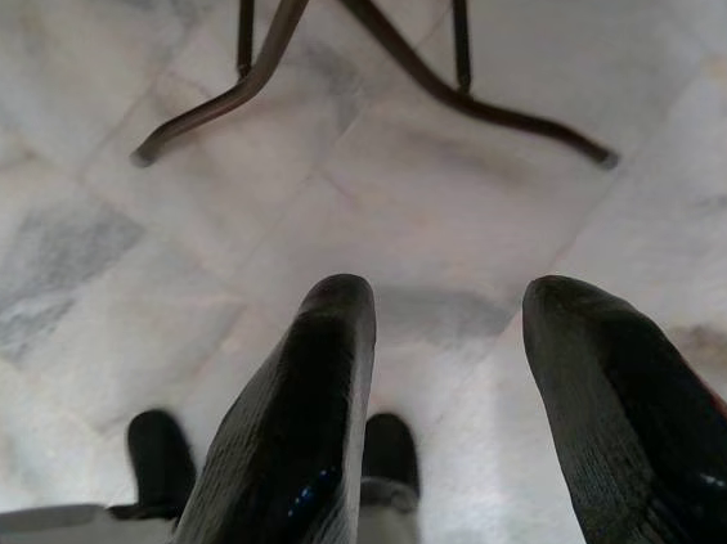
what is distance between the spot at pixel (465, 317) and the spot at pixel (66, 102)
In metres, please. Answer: Around 0.689 m, point to point.
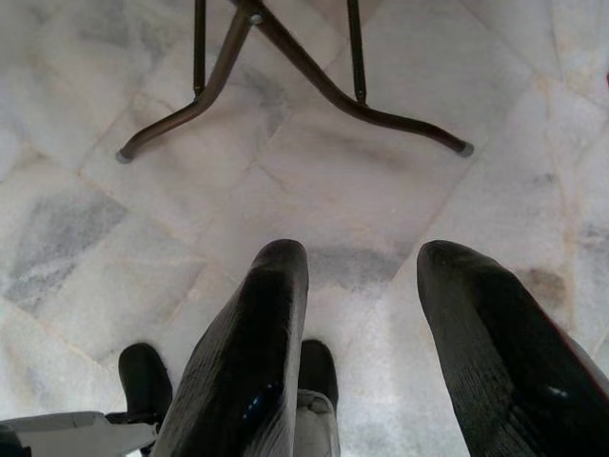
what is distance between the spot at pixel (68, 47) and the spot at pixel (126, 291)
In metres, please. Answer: Around 0.559 m, point to point.
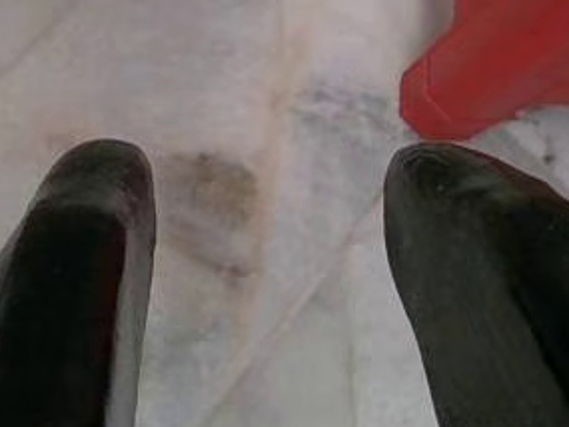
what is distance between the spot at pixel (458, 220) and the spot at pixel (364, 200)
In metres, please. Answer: Around 0.664 m, point to point.
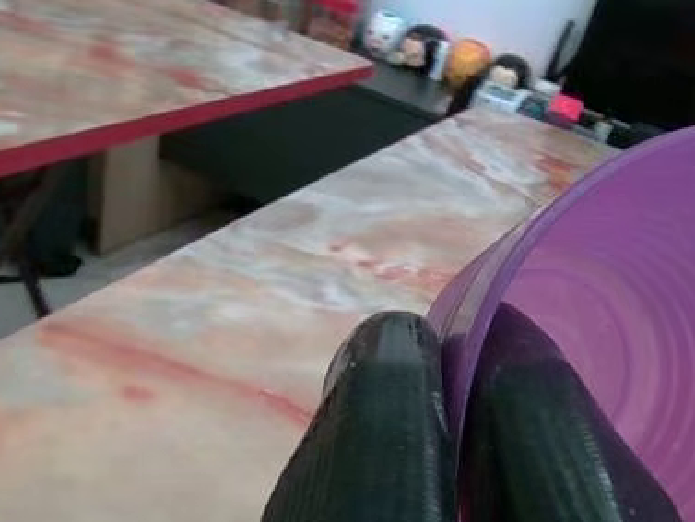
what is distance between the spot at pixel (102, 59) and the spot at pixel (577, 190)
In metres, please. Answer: Around 0.728 m, point to point.
